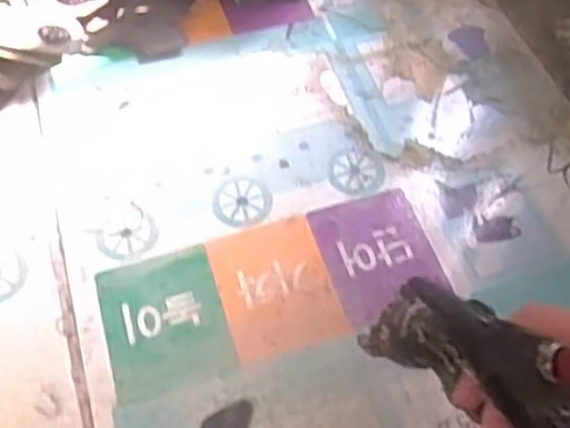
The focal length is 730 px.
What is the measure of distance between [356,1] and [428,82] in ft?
0.340

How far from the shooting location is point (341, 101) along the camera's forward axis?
1.830 ft

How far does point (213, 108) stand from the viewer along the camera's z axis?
1.802 feet

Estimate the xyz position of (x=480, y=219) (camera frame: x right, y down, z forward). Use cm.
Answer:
(13.4, 0.2, 51.0)

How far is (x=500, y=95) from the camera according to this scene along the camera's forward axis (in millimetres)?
569

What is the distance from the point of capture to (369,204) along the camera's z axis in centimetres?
51.1

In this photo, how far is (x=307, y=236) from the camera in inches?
19.56

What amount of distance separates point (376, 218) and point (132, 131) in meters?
0.190

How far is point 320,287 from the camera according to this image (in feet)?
1.570

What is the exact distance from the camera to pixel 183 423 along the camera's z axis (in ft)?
1.421

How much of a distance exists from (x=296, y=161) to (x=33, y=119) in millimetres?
198

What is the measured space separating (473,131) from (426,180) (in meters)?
0.063

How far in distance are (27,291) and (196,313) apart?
0.350ft

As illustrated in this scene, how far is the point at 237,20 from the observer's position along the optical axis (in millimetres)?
599

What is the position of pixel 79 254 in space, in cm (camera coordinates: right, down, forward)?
(-13.3, 2.4, 48.2)

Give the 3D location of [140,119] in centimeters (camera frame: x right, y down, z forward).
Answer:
(-10.8, -7.2, 54.4)

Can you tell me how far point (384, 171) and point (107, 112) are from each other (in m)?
0.212

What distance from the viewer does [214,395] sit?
0.442 m
